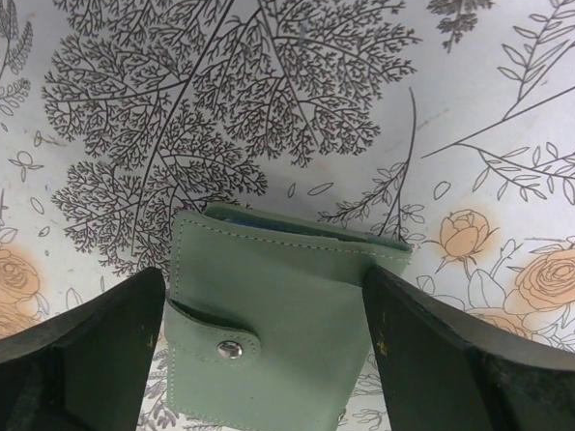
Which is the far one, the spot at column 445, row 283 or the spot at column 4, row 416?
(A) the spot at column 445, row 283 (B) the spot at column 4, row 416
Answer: (A) the spot at column 445, row 283
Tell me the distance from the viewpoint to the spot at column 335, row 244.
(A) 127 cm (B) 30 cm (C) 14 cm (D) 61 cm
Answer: (C) 14 cm
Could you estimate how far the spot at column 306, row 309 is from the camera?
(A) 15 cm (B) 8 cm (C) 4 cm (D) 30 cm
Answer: (A) 15 cm
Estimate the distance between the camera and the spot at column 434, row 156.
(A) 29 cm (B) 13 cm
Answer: (B) 13 cm
